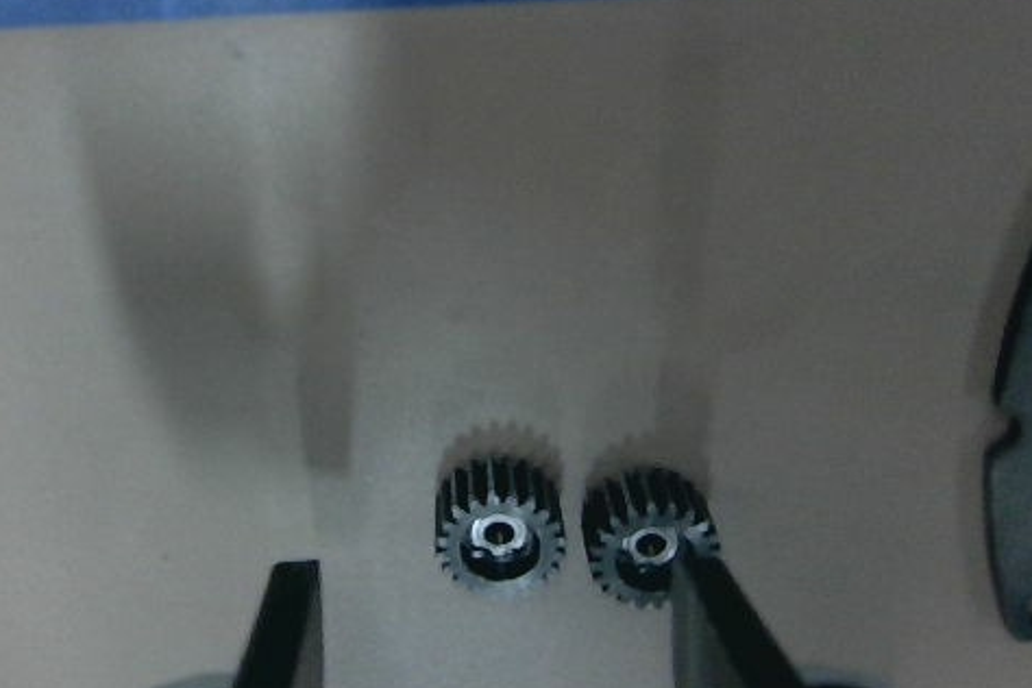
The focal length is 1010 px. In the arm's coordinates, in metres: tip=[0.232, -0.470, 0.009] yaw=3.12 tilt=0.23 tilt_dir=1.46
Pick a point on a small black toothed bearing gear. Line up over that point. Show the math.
Small black toothed bearing gear: at (501, 534)
Where the gripper would land: (492, 570)
Error right in the image ≈ 0.002 m
Error up in the image ≈ 0.005 m
Image right, in the arm's axes = (cos(yaw), sin(yaw)) = (cos(3.12), sin(3.12)) = (-1.000, 0.022)
Image up, in the arm's axes = (-sin(yaw), cos(yaw)) = (-0.022, -1.000)
Move = error right × image right + error up × image up = 0.002 × (-1.000, 0.022) + 0.005 × (-0.022, -1.000) = (-0.002, -0.005) m
Target = tip + move = (0.232, -0.470) + (-0.002, -0.005) = (0.230, -0.475) m
Distance to move = √((-0.002)² + (-0.005)²) = 0.005 m
Lined up before the move (within 0.02 m)? 0.005 < 0.02, so yes
